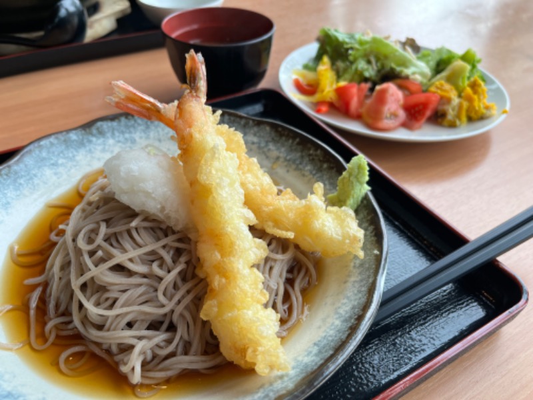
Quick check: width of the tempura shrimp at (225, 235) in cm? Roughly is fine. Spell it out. Three centimetres.
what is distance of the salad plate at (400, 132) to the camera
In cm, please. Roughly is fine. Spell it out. Fifty-one centimetres.
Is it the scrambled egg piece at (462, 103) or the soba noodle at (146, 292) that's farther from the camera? The scrambled egg piece.
